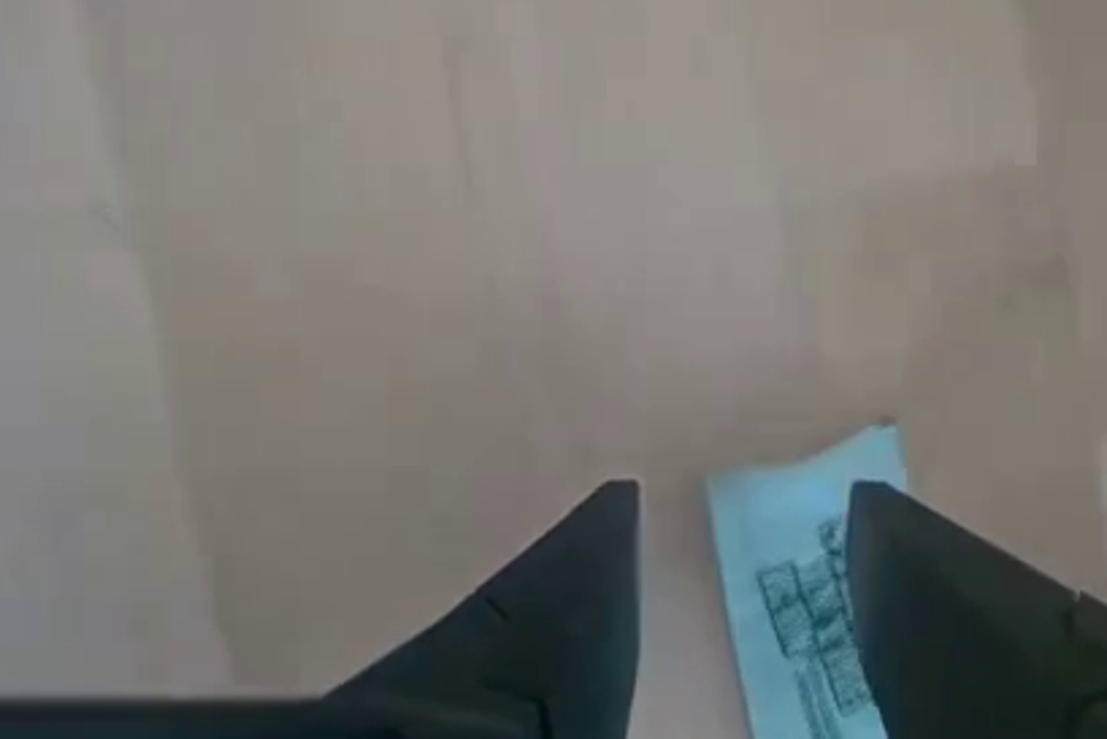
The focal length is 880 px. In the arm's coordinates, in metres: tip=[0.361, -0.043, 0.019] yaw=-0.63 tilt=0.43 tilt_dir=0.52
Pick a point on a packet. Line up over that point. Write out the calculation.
Packet: pixel (805, 634)
Spot straight below the gripper: (687, 519)
Gap right in the picture ≈ 0.019 m
Gap up in the picture ≈ -0.018 m
Picture right, in the arm's axes = (cos(yaw), sin(yaw)) = (cos(-0.63), sin(-0.63)) = (0.808, -0.589)
Picture up, in the arm's axes = (-sin(yaw), cos(yaw)) = (0.589, 0.808)
Move = gap right × picture right + gap up × picture up = 0.019 × (0.808, -0.589) + (-0.018) × (0.589, 0.808) = (0.005, -0.026) m
New position = tip + move = (0.361, -0.043) + (0.005, -0.026) = (0.366, -0.069) m
Length of the move = √(0.005² + (-0.026)²) = 0.026 m
Lined up already (within 0.02 m)? 0.026 ≥ 0.02, so no
